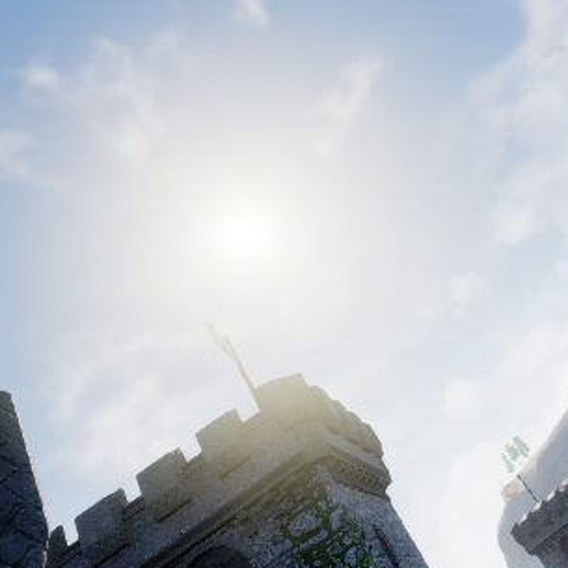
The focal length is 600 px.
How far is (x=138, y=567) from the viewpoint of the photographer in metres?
21.8

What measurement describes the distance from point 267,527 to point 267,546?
571 mm

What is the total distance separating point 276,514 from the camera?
826 inches

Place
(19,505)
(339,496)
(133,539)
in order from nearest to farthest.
(19,505), (339,496), (133,539)

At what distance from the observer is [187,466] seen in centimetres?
2272

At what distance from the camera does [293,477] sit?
2108cm

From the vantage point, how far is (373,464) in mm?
28050

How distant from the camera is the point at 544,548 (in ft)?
200

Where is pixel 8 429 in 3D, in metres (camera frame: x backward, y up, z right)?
(-4.84, -1.05, -1.94)

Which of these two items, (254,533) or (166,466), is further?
(166,466)

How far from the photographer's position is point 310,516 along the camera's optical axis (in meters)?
20.7

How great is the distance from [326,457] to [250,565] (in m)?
4.36

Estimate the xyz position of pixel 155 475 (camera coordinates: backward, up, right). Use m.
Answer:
(-22.43, -6.69, -4.19)

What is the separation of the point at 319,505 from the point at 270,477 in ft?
6.31

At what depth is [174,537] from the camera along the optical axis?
71.6 feet

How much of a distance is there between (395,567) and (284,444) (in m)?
5.95

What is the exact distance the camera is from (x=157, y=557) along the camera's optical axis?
21.8 metres

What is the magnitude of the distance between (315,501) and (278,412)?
3271mm

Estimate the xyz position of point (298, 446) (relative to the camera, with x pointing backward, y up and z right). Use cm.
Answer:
(-2130, -561, 76)

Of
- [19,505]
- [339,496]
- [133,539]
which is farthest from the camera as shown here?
[133,539]

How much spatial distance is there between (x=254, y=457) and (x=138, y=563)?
5.12 m

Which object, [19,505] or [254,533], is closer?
[19,505]
